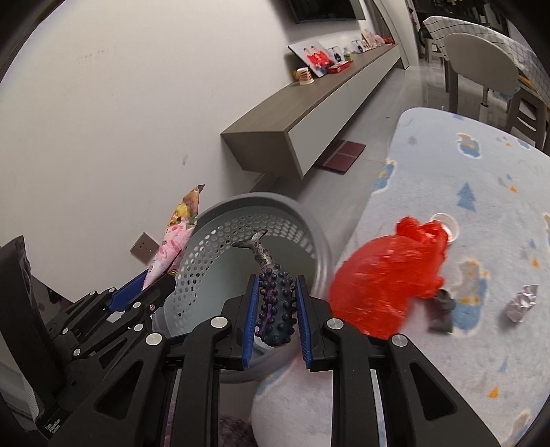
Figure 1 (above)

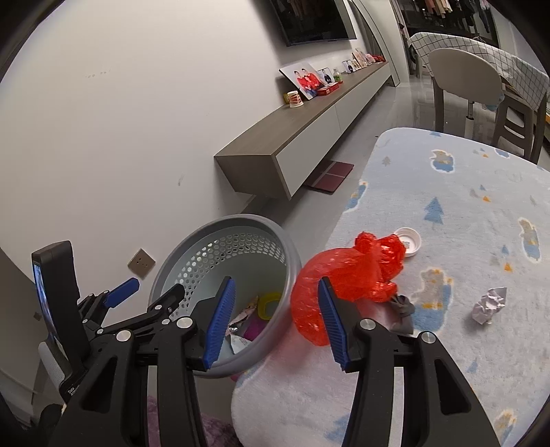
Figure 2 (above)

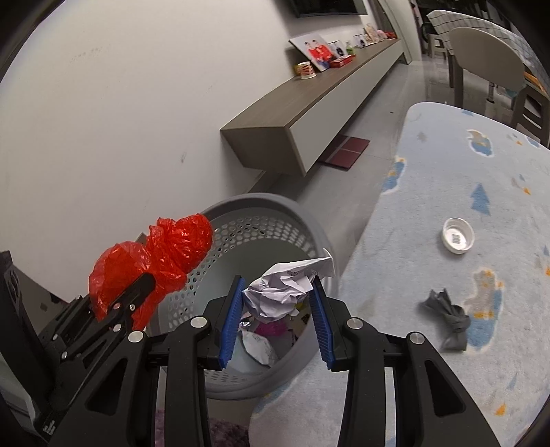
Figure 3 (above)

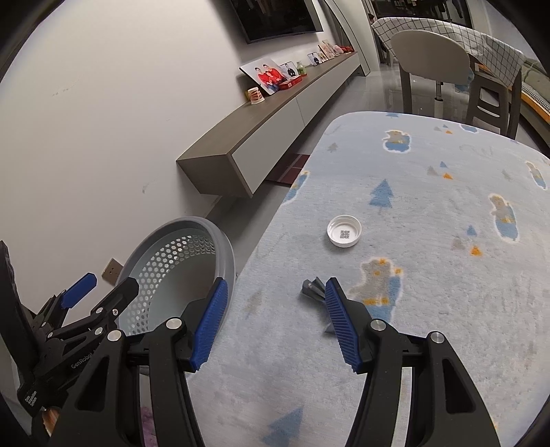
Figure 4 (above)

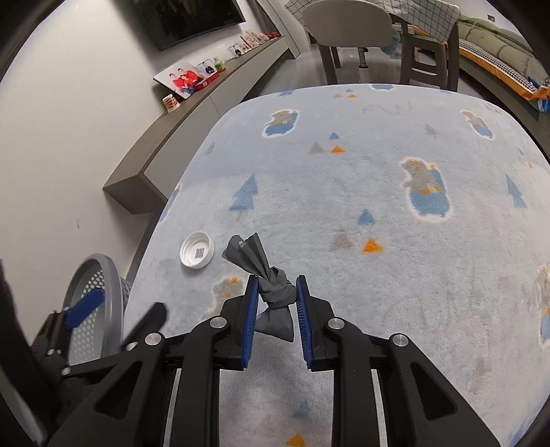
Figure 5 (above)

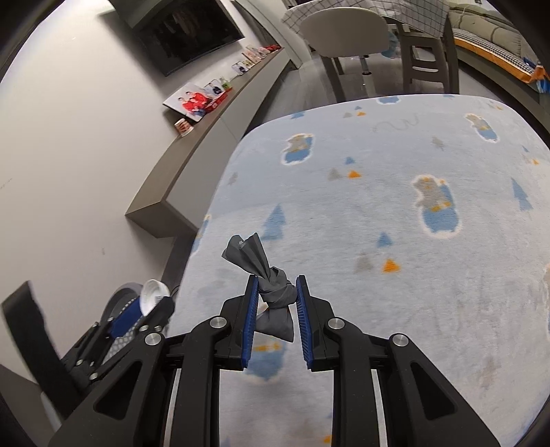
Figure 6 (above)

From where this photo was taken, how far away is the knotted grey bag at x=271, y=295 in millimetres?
The distance between the camera and the knotted grey bag at x=271, y=295 comes out to 112 millimeters.
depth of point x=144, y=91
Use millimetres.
Point x=144, y=91 sits 756 millimeters from the camera.
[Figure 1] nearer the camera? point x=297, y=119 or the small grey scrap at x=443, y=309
Of point x=297, y=119 and the small grey scrap at x=443, y=309, the one in front from the camera's view is the small grey scrap at x=443, y=309.
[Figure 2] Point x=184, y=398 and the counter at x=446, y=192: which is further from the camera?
Comparing how far point x=184, y=398 and the counter at x=446, y=192 are from the camera, the farther is the counter at x=446, y=192.
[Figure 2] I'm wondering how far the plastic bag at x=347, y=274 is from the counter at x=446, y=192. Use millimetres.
The estimated distance from the plastic bag at x=347, y=274 to the counter at x=446, y=192 is 278 millimeters.
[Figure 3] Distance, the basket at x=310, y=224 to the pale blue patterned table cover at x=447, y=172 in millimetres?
The Euclidean distance from the basket at x=310, y=224 to the pale blue patterned table cover at x=447, y=172 measures 216 millimeters.
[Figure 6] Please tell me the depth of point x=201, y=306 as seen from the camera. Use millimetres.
Seen from the camera, point x=201, y=306 lies at a depth of 250 millimeters.
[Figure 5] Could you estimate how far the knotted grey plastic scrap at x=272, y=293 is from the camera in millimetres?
The depth of the knotted grey plastic scrap at x=272, y=293 is 111 millimeters.
